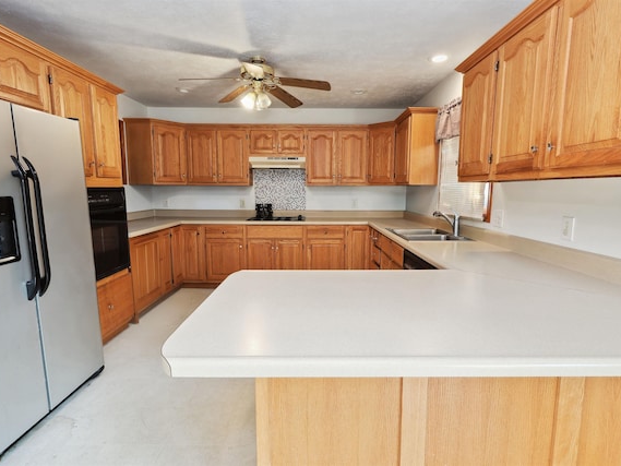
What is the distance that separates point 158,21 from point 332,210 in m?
2.92

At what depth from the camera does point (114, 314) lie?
2.63 m

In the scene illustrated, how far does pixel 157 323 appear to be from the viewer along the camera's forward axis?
3005 millimetres

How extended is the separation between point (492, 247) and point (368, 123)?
8.54ft

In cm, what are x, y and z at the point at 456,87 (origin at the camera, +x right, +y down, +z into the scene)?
(129, -128, 275)

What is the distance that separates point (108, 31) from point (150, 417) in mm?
2470

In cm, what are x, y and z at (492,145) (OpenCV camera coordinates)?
(94, -45, 161)

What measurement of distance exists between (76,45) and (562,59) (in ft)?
9.96

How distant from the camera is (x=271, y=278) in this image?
4.31ft

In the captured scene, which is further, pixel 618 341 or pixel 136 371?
pixel 136 371

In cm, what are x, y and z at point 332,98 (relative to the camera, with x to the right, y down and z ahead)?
(26, -160, 375)

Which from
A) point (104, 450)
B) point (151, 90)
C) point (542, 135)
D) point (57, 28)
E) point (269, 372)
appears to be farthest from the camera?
point (151, 90)

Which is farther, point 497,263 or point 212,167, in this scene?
point 212,167

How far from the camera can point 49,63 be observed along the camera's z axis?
205 cm

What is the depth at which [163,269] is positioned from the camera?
11.7ft

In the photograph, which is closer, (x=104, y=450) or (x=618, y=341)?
(x=618, y=341)

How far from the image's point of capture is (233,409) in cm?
184

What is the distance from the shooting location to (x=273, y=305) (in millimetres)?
1003

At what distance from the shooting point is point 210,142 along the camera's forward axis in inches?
159

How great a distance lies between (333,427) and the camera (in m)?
0.87

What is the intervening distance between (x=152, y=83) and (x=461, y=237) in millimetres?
3329

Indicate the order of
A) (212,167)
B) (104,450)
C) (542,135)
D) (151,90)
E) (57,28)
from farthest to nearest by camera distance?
1. (212,167)
2. (151,90)
3. (57,28)
4. (104,450)
5. (542,135)

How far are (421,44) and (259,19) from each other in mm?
1186
